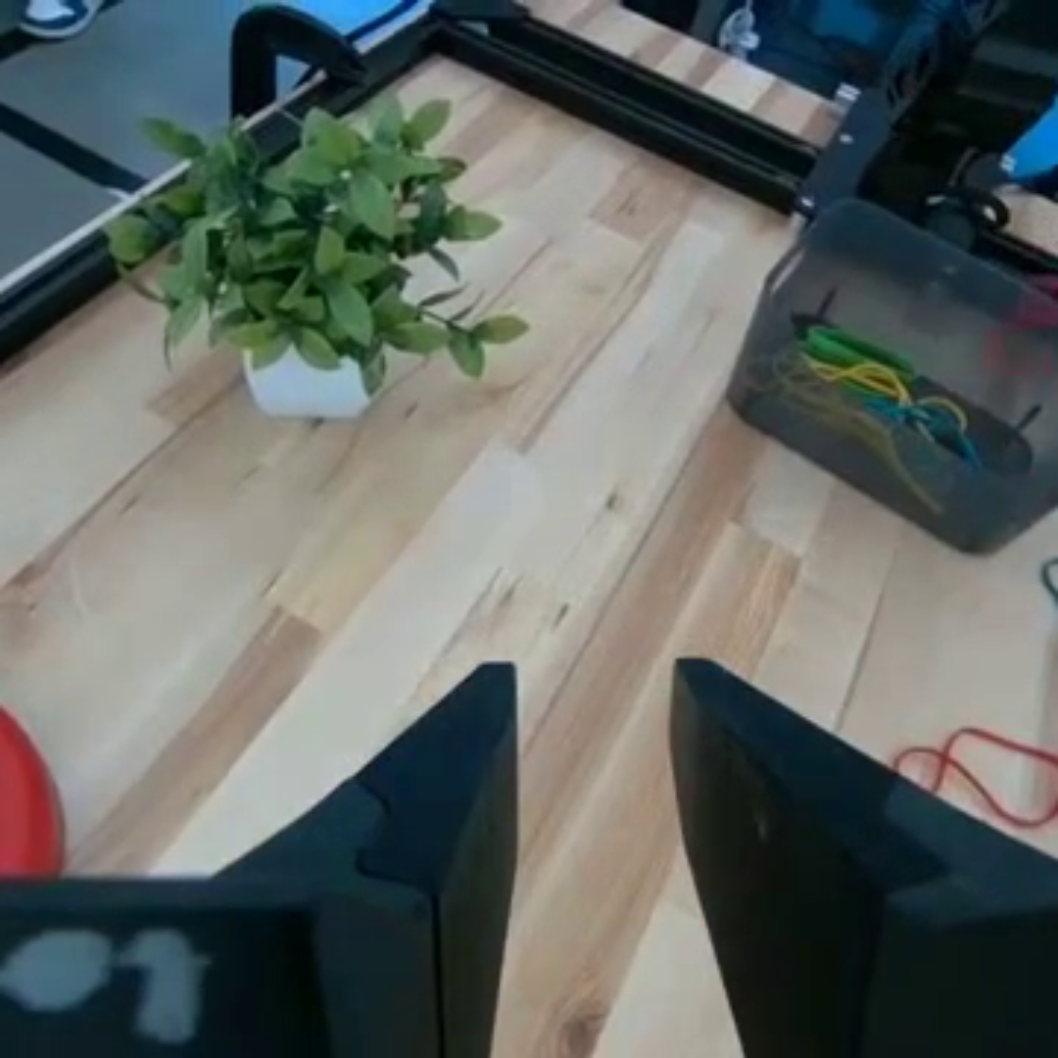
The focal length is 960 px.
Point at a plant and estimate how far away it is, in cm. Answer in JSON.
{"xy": [298, 233], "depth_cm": 38.1}
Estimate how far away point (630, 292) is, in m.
0.61
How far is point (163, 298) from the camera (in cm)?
42.1
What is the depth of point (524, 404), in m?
0.54
